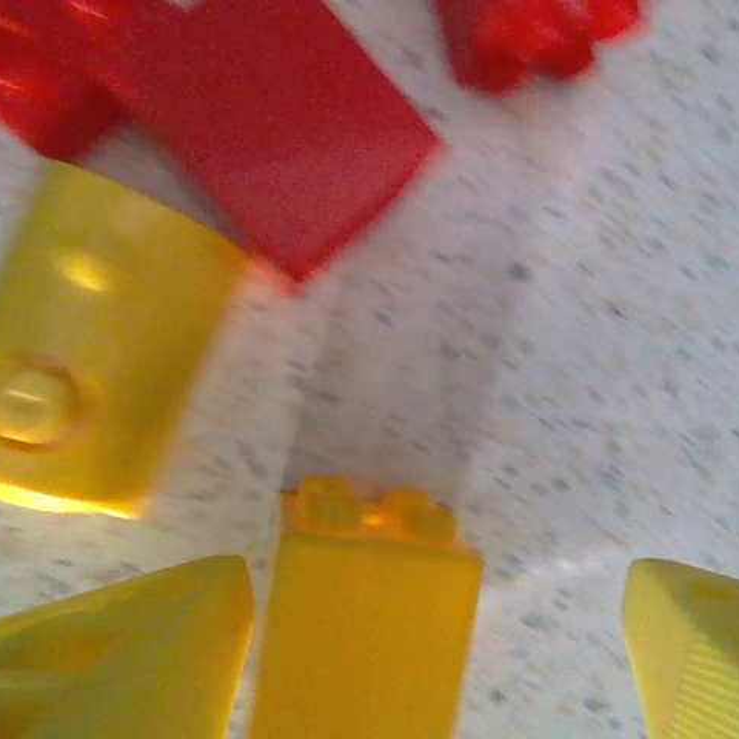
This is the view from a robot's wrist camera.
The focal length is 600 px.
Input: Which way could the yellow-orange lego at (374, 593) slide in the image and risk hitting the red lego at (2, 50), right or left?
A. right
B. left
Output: B
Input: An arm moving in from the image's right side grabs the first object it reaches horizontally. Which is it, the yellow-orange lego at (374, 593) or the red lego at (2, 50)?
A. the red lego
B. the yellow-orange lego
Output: B
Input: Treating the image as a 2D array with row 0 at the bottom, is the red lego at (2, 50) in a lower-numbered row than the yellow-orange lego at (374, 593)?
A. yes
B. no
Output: B
